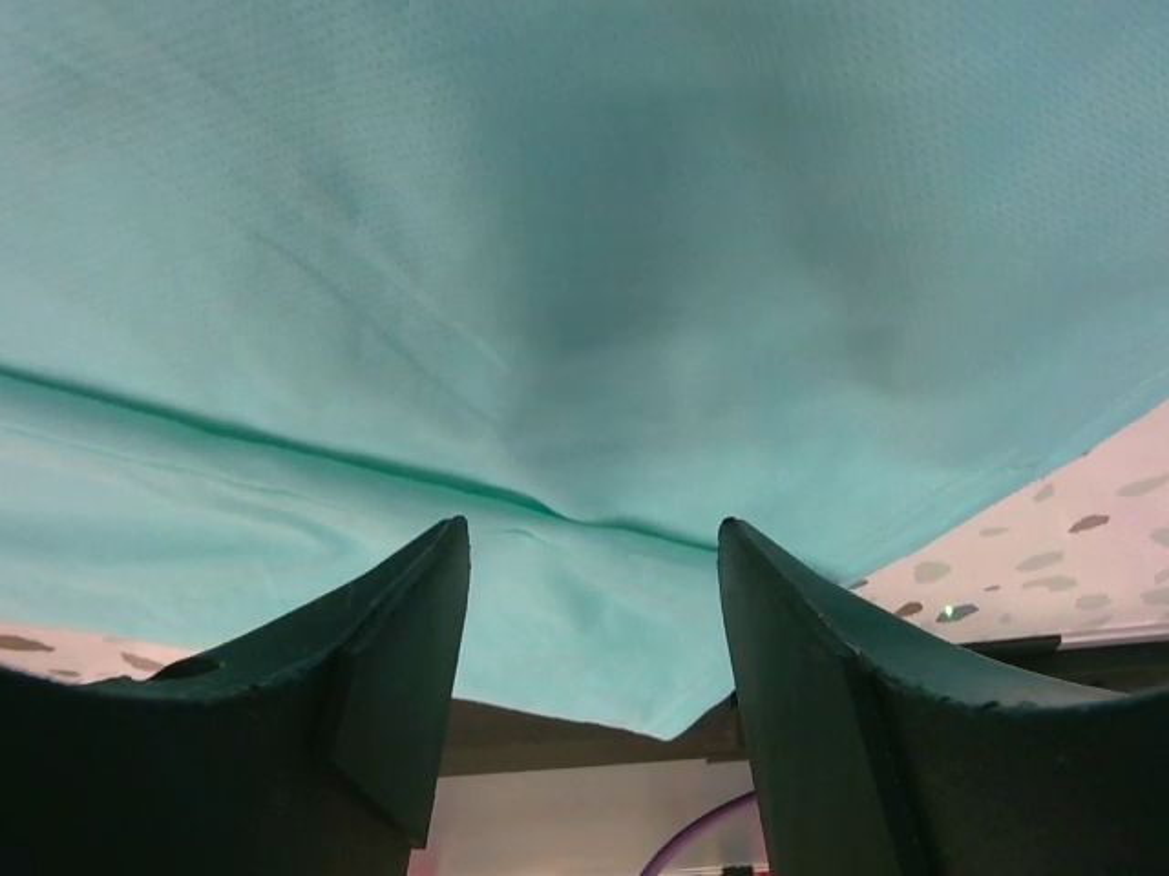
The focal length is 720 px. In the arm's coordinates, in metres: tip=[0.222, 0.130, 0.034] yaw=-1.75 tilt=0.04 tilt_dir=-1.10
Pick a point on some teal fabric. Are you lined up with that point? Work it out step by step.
Teal fabric: at (594, 278)
Going straight down, the gripper lands at: (589, 423)
Offset right in the picture ≈ 0.001 m
Offset up in the picture ≈ 0.043 m
Picture right, in the arm's axes = (cos(yaw), sin(yaw)) = (cos(-1.75), sin(-1.75)) = (-0.178, -0.984)
Picture up, in the arm's axes = (-sin(yaw), cos(yaw)) = (0.984, -0.178)
Move = offset right * picture right + offset up * picture up = 0.001 * (-0.178, -0.984) + 0.043 * (0.984, -0.178) = (0.042, -0.009) m
Target = tip + move = (0.222, 0.130) + (0.042, -0.009) = (0.264, 0.121) m
Distance to move = sqrt(0.042^2 + (-0.009)^2) = 0.043 m
Lined up (within 0.02 m)? 0.043 >= 0.02, so no
